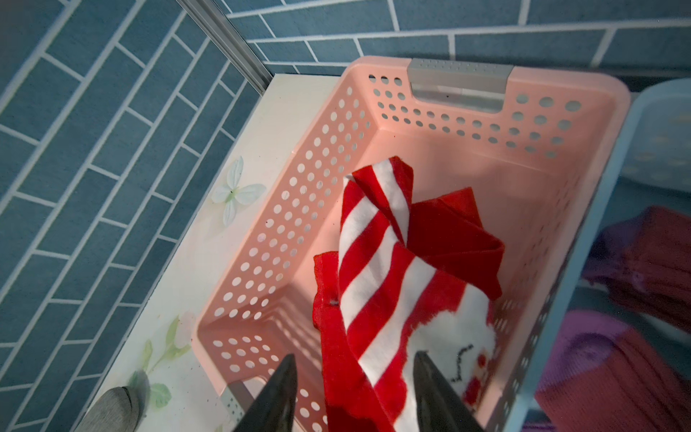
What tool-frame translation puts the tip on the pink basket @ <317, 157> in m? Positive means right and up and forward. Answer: [-0.033, +0.034, +0.187]
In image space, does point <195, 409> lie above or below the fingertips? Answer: below
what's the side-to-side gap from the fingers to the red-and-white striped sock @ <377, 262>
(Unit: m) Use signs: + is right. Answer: +0.016
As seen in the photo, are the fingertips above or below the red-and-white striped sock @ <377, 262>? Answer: below
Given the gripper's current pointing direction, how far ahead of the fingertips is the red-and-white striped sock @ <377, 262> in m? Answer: 0.056
